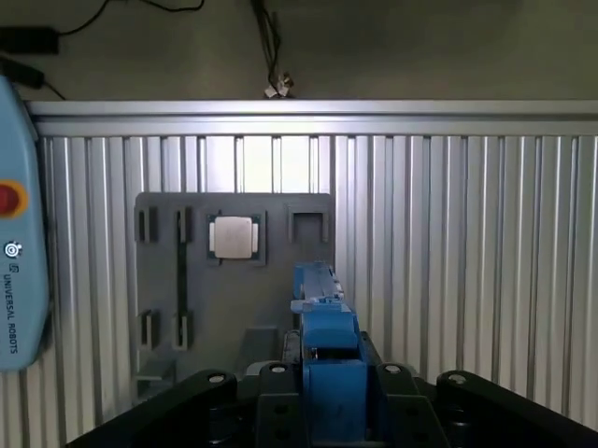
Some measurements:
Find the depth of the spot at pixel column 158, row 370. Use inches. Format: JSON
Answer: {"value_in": 14.4}
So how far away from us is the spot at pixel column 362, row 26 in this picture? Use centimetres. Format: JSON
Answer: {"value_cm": 118.5}
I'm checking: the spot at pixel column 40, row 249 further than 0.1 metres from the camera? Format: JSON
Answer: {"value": true}
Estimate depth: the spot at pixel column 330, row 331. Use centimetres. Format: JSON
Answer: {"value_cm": 12.2}
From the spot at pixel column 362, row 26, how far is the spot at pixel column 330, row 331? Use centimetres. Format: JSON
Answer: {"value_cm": 128.2}
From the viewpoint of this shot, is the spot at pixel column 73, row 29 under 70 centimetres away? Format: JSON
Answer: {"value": false}
